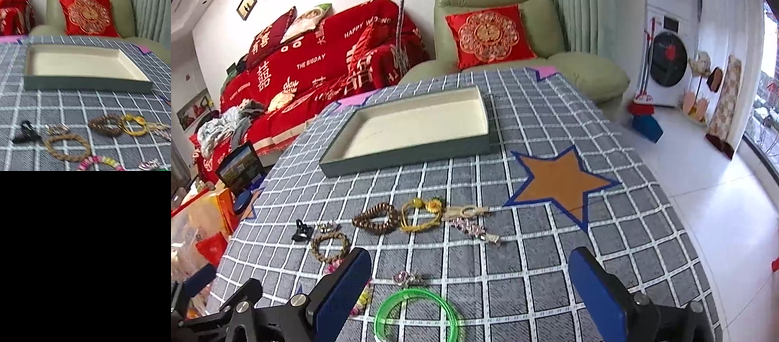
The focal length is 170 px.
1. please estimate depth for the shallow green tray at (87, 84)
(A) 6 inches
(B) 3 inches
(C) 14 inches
C
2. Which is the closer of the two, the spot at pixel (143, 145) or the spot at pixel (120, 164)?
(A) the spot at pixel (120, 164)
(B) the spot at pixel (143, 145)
A
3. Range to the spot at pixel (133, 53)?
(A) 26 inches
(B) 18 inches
A
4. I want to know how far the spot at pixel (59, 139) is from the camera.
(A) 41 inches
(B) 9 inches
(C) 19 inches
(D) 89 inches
B
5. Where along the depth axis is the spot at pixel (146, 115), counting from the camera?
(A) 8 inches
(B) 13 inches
B
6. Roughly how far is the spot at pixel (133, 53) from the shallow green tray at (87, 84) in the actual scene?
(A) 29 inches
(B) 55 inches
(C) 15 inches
C
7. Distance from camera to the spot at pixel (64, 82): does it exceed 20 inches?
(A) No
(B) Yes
A
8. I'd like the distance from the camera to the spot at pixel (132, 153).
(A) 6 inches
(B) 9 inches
B
